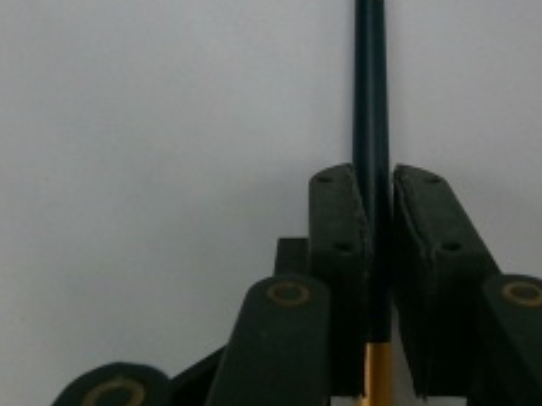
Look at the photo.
> Which one is farther, camera-wise: point column 1, row 161 or point column 394, row 256?
Point column 1, row 161.
> How far does the camera sit from point column 419, row 273? No need to be exact.
74 mm.
> Determine whether point column 25, row 348 is located at a distance greater than 80 mm from the camera. Yes or no?
Yes.
> Looking at this photo, what's the depth of point column 134, row 356? No need to be exact.
114 mm.
> Is point column 151, row 188 in excess of 83 mm from the lens? Yes or no?
Yes.
